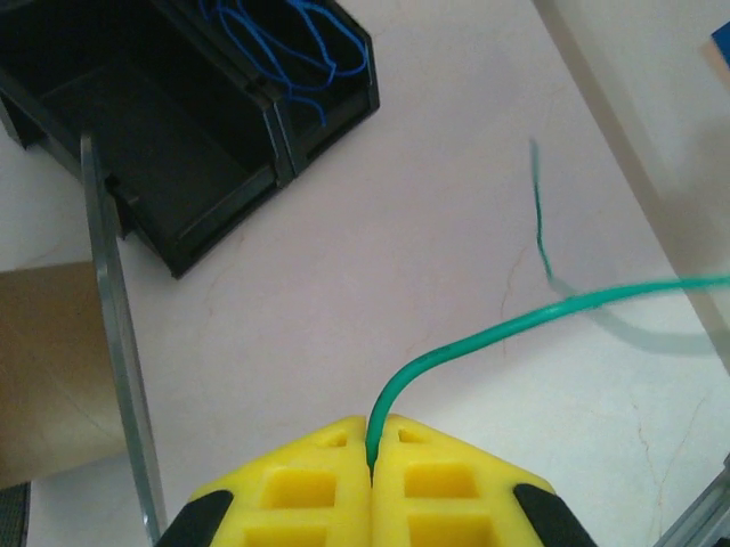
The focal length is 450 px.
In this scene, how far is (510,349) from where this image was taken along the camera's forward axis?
428mm

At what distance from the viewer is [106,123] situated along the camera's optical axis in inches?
13.19

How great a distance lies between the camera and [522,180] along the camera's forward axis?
50.7 centimetres

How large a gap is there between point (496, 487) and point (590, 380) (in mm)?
454

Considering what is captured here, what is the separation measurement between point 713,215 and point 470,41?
389 millimetres

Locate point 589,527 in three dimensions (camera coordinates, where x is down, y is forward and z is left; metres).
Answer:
(0.231, 0.403, -0.203)

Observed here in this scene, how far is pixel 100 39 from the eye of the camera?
0.327 m

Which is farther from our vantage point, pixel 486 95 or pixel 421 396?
pixel 486 95

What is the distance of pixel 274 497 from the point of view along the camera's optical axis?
0.224 feet

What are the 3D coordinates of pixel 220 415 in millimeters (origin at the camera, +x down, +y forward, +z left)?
(99, 309, 100)

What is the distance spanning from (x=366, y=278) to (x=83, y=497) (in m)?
0.246

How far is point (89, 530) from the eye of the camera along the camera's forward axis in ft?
0.859

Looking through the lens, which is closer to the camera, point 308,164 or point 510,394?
point 308,164

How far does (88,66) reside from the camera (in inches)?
13.22

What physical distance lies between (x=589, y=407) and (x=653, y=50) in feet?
1.562

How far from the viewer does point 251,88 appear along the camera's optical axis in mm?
308

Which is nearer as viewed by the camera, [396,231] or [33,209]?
[33,209]
